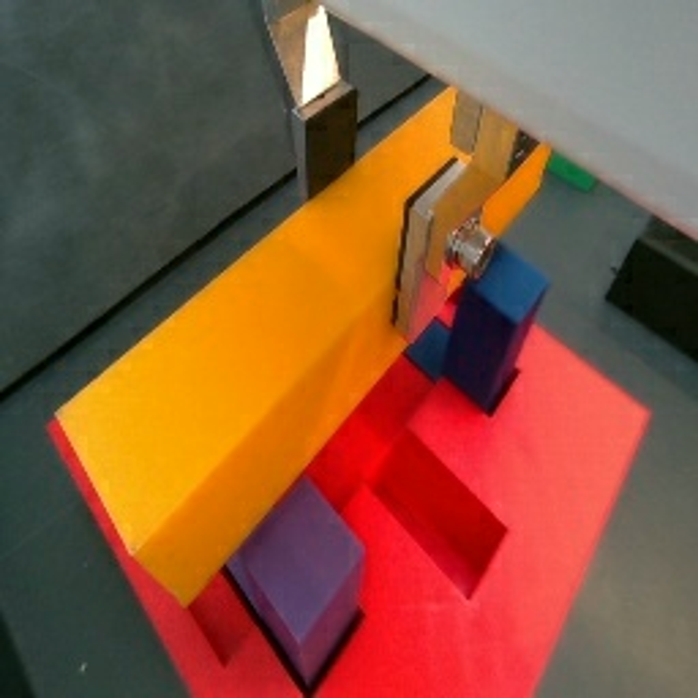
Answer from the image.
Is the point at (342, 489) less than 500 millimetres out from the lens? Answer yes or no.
Yes.

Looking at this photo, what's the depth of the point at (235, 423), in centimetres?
10.1 centimetres.

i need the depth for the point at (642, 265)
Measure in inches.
12.4 inches.

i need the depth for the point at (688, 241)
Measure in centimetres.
35.0 centimetres.

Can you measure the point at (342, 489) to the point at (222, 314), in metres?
0.125 metres.

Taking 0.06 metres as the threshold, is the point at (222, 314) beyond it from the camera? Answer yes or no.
Yes.

